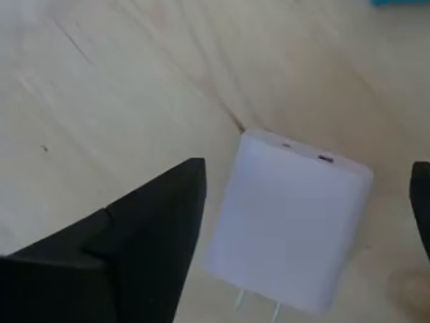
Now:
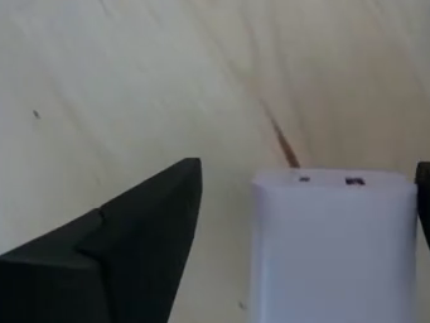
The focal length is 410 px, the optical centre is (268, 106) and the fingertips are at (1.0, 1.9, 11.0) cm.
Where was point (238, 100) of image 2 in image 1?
[200, 103]
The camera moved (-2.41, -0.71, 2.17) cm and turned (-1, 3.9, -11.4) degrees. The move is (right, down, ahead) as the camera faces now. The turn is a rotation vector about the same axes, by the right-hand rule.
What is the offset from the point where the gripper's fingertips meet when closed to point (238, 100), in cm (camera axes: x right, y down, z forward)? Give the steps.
Match in image 1: (200, 103)
Lens distortion: small
Corrected for the turn = (200, 103) rotated by (1, -3.9, 11.4) degrees = (174, 79)
Disparity in x = 174 - 238 = -64 px
Pixels from centre = 174 - 268 = -94 px
Depth = (focal length · move right - pixels from centre · move ahead) / disparity = (410 · (-2.41) - (-94) · 2.17) / (-64) = (-988.1 - (-203.98)) / (-64) = -784.12 / (-64) = 12.3 cm
Right of the camera = (x - centre x) · depth / focal length = (238 - 268) · 12.3 / 410 = -0.9 cm
Down from the camera = (y - centre y) · depth / focal length = (100 - 106) · 12.3 / 410 = -0.2 cm
From the fingertips = (right, down, depth) - fingertips = (-0.9, -0.2, 12.3) - (1.0, 1.9, 11.0) = (-1.9, -2.1, 1.3) cm
Between the fingers? no
